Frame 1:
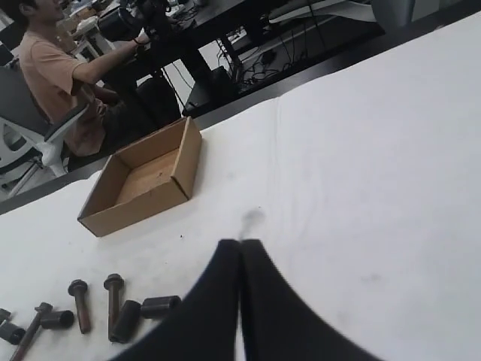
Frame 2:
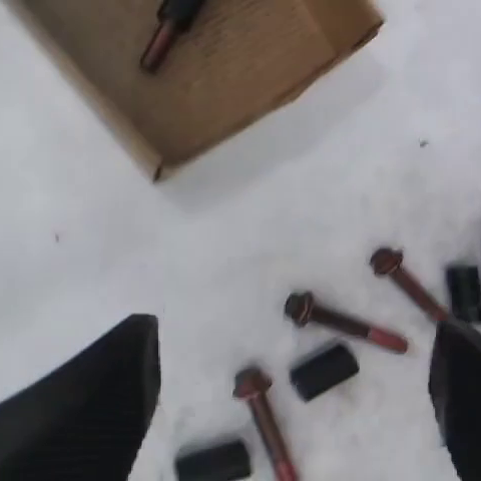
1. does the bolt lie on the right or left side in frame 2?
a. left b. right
b. right
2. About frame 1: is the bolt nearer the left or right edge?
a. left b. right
a. left
